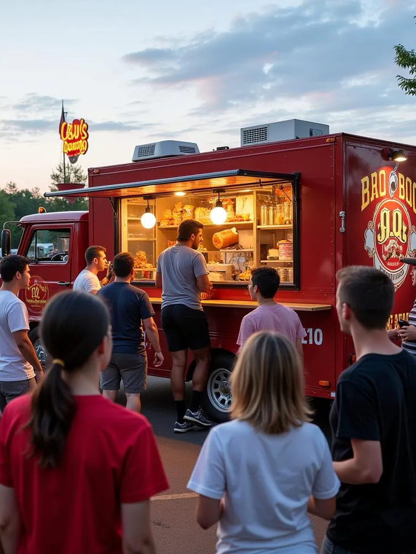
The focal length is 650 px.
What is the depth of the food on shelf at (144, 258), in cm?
960.2
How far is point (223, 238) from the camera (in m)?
9.016
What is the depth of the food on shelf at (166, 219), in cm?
975.0
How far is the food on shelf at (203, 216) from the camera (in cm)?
943.8
